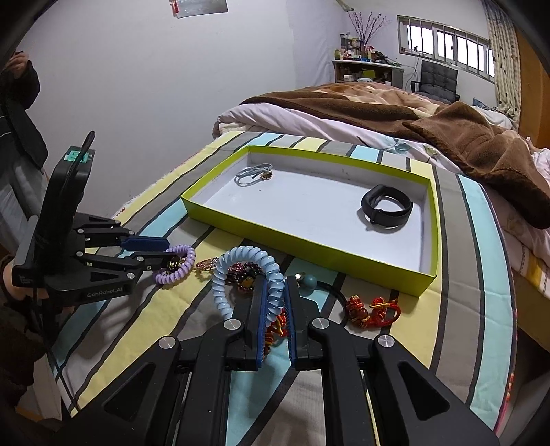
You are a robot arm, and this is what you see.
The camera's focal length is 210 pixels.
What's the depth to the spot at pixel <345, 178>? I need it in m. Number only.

0.272

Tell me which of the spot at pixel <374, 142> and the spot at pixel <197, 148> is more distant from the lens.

spot at pixel <197, 148>

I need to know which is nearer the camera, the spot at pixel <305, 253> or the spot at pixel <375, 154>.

spot at pixel <305, 253>

